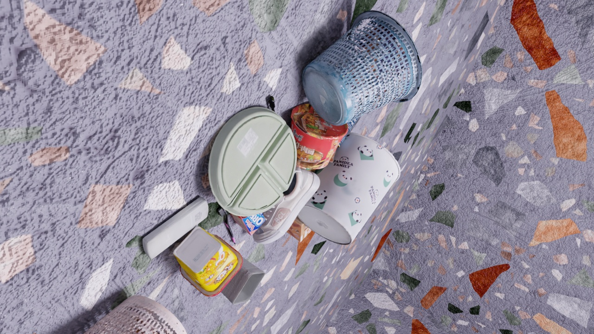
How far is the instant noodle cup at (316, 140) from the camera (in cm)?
101.4
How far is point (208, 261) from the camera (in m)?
0.842
